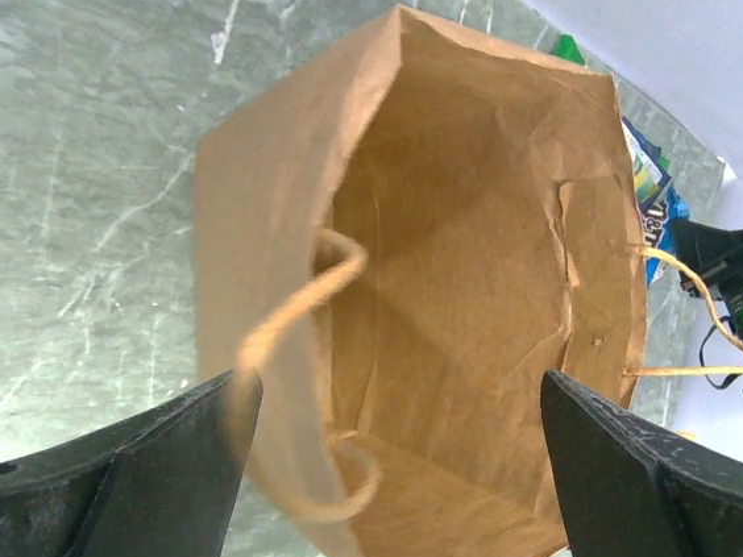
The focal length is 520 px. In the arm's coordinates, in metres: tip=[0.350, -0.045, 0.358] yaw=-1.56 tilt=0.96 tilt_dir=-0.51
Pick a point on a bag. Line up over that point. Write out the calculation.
Bag: pixel (431, 178)
Spot straight below the gripper: (201, 315)
Error right in the image ≈ 0.144 m
Error up in the image ≈ 0.103 m
Image right, in the arm's axes = (cos(yaw), sin(yaw)) = (cos(-1.56), sin(-1.56)) = (0.011, -1.000)
Image up, in the arm's axes = (-sin(yaw), cos(yaw)) = (1.000, 0.011)
Move = error right × image right + error up × image up = 0.144 × (0.011, -1.000) + 0.103 × (1.000, 0.011) = (0.105, -0.143) m
New position = tip + move = (0.350, -0.045) + (0.105, -0.143) = (0.455, -0.188) m
Length of the move = √(0.105² + (-0.143)²) = 0.177 m
Lined up before moving (within 0.02 m)? 0.177 ≥ 0.02, so no
